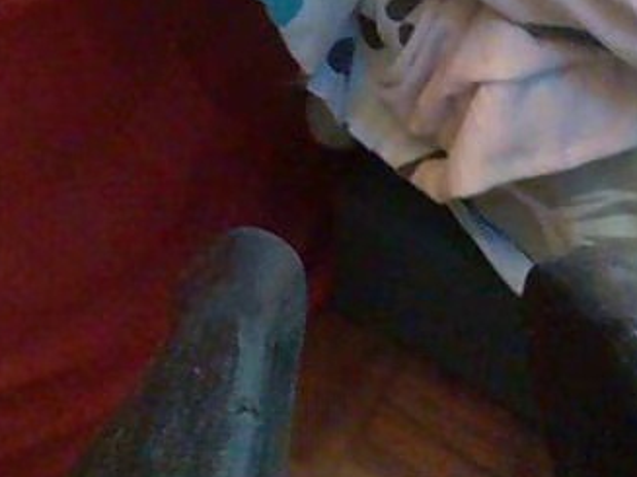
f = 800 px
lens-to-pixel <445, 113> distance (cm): 32.8
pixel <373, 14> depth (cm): 34.7
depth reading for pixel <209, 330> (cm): 7.4
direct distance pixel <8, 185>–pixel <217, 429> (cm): 34.4
